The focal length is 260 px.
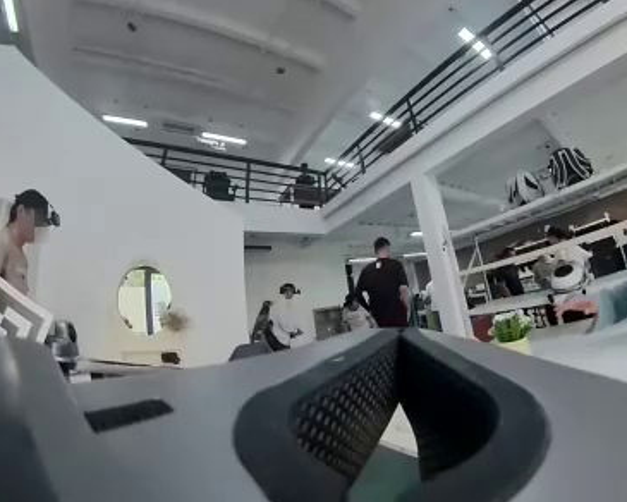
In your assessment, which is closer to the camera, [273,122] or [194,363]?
[194,363]

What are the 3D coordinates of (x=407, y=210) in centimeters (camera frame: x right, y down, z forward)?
(168.4, -71.3, 443.0)

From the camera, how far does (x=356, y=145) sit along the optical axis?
4150mm

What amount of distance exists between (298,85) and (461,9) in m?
4.047

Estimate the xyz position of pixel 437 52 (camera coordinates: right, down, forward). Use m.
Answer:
(2.446, -4.381, 4.161)

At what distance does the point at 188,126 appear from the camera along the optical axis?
22.876 ft

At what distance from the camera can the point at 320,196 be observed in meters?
5.152

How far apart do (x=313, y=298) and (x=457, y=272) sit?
3.502m

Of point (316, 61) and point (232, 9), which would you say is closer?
point (232, 9)

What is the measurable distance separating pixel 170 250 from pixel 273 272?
10.477ft

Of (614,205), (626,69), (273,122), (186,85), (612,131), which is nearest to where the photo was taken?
(626,69)

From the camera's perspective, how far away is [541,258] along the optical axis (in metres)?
2.666

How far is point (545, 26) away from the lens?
1173mm

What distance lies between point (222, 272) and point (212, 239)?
314mm

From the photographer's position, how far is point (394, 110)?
3.244 meters

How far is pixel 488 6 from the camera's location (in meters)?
2.733

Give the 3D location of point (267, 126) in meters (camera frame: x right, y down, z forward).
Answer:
(-1.491, -3.477, 7.151)

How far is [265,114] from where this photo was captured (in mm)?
6645

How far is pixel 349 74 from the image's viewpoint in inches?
166.68

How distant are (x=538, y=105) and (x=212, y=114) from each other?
24.513 feet

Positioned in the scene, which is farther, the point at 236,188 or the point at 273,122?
the point at 273,122

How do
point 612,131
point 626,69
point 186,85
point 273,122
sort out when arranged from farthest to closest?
point 273,122
point 186,85
point 612,131
point 626,69

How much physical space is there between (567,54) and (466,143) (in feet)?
4.117
